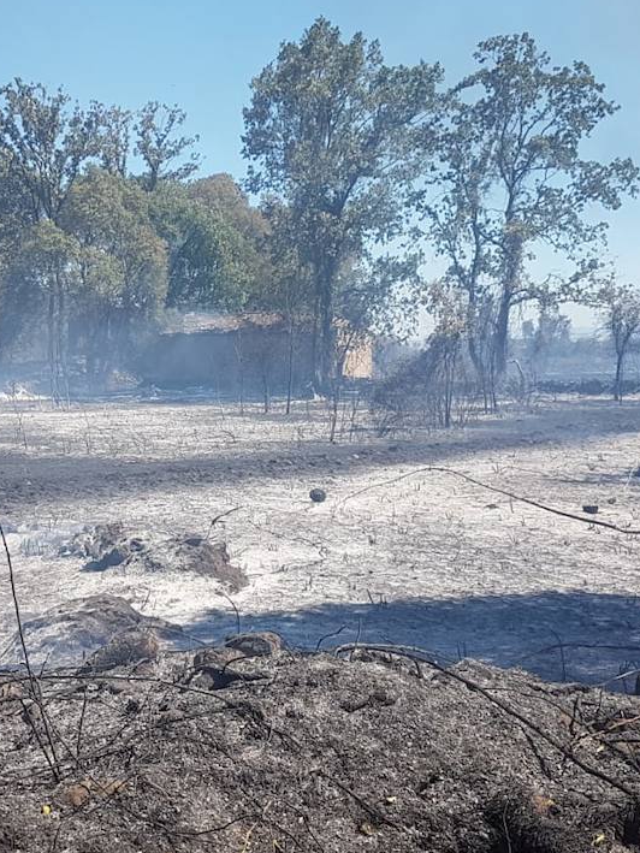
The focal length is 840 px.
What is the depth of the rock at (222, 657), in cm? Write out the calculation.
Opposite edges: (193, 657), (244, 657)
True size: about 26.5 cm
Size in pixels = 244 - 193 = 51 px
Depth = focal length * true size / size in pixels = 840 * 26.5 / 51 = 436.5 cm
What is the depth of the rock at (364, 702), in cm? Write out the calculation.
Opposite edges: (339, 706), (396, 696)
True size: about 24.2 cm
Size in pixels = sqrt((396 - 339)^2 + (706 - 696)^2) = 58 px
Depth = focal length * true size / size in pixels = 840 * 24.2 / 58 = 350.5 cm
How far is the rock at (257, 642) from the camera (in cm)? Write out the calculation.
Opposite edges: (222, 644), (283, 644)
True size: about 33.2 cm
Size in pixels = 283 - 222 = 61 px
Depth = focal length * true size / size in pixels = 840 * 33.2 / 61 = 457.2 cm
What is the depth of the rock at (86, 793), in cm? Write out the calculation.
Opposite edges: (55, 801), (126, 782)
True size: about 25.8 cm
Size in pixels = sqrt((126 - 55)^2 + (801 - 782)^2) = 73 px
Depth = focal length * true size / size in pixels = 840 * 25.8 / 73 = 296.9 cm
